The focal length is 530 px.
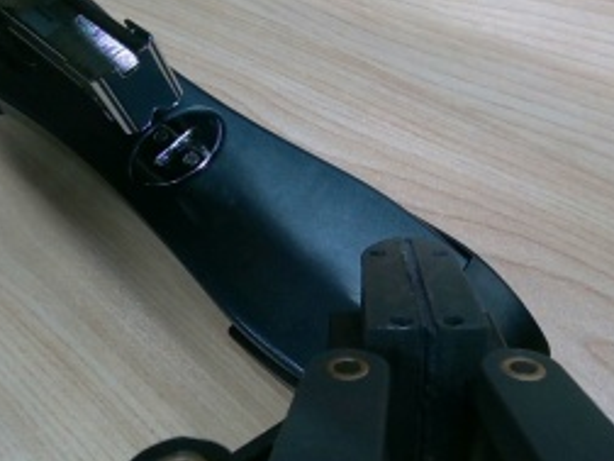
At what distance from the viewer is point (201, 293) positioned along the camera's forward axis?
143 millimetres

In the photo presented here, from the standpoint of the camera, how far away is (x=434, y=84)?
0.165m

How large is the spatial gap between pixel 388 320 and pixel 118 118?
101 millimetres

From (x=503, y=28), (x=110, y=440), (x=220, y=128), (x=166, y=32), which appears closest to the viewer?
(x=110, y=440)

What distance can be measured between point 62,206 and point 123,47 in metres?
0.063

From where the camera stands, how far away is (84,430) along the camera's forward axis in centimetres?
13.0

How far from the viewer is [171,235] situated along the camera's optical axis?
0.140 m

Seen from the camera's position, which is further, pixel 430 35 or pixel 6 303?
pixel 430 35

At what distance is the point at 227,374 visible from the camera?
0.129 m

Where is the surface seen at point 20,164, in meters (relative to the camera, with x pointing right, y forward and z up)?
(-0.093, 0.184, 0.021)

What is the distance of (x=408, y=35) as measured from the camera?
17.8cm

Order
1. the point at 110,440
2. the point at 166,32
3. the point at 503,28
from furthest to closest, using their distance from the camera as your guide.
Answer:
the point at 166,32 > the point at 503,28 > the point at 110,440

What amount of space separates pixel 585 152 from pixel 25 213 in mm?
167

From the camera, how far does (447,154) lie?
15.0 cm

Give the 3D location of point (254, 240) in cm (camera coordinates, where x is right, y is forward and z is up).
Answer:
(-1.2, 13.1, -0.2)

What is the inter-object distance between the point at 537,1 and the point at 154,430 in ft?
0.576

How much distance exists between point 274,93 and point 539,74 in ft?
0.276

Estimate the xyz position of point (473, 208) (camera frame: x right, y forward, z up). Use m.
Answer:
(0.045, 0.139, 0.006)

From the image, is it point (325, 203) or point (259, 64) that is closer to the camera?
point (325, 203)

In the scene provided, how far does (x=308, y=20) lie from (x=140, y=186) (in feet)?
0.294

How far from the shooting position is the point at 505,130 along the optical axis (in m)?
0.150

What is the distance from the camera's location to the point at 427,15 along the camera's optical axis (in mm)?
182
